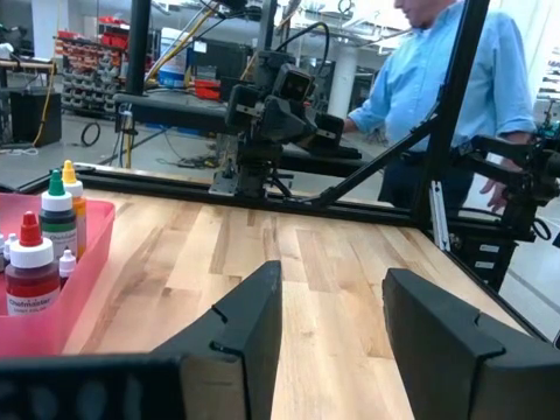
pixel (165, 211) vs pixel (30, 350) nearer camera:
pixel (30, 350)
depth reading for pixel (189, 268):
38.9 cm
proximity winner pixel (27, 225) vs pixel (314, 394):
pixel (27, 225)
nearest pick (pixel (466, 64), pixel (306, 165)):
pixel (466, 64)
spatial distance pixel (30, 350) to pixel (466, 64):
60.3 cm
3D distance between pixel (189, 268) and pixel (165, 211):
13.3 cm
